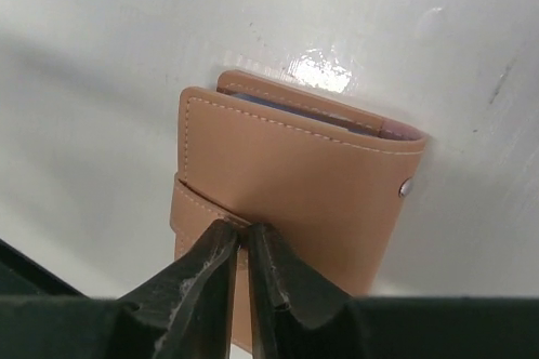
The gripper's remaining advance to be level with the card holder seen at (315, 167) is 5 mm.
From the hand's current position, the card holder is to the right.
